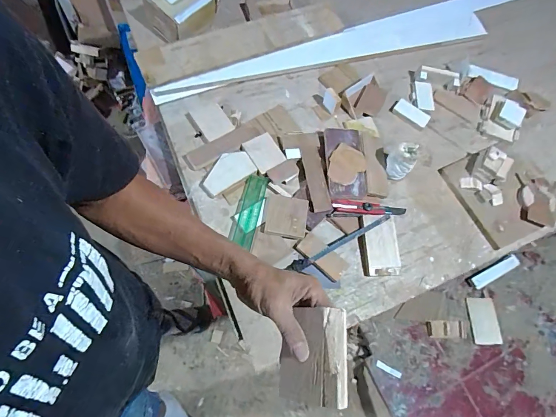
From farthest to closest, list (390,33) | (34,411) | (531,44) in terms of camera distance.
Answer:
(531,44) → (390,33) → (34,411)

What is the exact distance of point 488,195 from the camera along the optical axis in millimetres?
849

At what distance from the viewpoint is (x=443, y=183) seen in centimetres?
87.2

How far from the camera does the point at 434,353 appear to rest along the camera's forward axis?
4.119ft

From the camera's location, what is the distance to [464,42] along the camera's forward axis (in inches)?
41.45

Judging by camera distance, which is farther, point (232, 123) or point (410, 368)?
point (410, 368)

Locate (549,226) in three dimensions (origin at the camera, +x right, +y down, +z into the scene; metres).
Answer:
(0.669, 0.044, 0.815)

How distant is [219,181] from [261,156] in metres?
0.123

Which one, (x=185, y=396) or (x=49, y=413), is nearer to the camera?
(x=49, y=413)

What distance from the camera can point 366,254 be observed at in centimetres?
76.6

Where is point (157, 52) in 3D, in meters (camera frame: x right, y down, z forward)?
(-0.319, -0.412, 0.878)

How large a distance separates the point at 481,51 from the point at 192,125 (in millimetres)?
941

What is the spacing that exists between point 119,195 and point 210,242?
0.125m

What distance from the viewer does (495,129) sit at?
3.075 ft

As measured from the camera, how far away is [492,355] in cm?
127.2

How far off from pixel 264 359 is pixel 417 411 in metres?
0.827

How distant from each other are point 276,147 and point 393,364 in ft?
3.074

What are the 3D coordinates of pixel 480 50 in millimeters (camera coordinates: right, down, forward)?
(648, -505, 1061)

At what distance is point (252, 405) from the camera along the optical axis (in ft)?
4.093

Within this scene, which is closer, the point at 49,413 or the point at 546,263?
the point at 49,413

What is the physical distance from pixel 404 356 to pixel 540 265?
0.744 m

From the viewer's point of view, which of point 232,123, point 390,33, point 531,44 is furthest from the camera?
point 531,44

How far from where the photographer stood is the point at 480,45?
3.468ft
